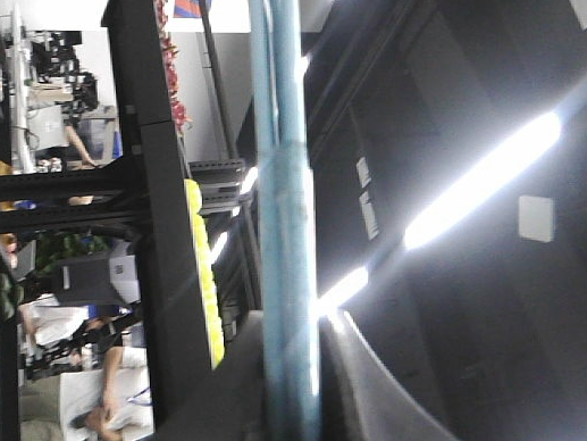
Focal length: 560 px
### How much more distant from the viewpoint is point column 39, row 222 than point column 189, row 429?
I'd say 1.78 m.

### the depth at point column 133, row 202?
That's 1.96 m.

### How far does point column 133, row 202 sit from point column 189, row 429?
Approximately 1.97 m.

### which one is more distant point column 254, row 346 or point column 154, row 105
Point column 154, row 105 sits farther back.

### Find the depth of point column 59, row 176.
Looks like 1.90 m.

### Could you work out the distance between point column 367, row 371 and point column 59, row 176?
They're about 1.98 m apart.

